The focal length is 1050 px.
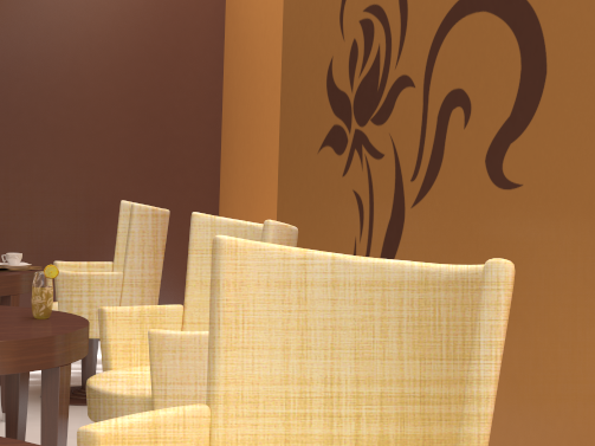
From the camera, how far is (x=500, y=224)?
298 cm

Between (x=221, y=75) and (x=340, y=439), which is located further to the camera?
(x=221, y=75)

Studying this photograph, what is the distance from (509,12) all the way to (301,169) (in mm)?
2159

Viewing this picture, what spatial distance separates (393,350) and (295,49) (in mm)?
3287

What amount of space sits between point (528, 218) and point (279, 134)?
2708mm

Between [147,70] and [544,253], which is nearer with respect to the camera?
[544,253]

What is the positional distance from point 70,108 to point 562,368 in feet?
15.1

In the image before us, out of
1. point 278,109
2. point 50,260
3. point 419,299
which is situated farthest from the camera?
point 50,260

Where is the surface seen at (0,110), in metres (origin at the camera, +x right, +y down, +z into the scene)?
(-1.85, -0.70, 6.46)

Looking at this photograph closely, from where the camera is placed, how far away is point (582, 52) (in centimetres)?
257

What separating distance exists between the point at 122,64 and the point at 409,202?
11.5ft

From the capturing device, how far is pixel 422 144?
355cm

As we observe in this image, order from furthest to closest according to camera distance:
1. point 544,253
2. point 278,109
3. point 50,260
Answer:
point 50,260 > point 278,109 > point 544,253

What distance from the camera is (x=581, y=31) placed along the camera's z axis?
258 cm

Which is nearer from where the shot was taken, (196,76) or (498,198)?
(498,198)

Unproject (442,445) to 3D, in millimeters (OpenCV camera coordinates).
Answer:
(258, 394, 1892)

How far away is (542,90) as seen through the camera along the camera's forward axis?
2.76m

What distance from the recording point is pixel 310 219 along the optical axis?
4.83 metres

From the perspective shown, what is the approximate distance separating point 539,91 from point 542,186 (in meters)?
0.25

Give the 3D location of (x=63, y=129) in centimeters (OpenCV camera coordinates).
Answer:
(-148, -59, 658)

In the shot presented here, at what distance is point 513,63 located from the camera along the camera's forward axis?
2.92 metres

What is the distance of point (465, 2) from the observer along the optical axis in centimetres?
323

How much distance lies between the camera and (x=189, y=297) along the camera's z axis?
3843 millimetres
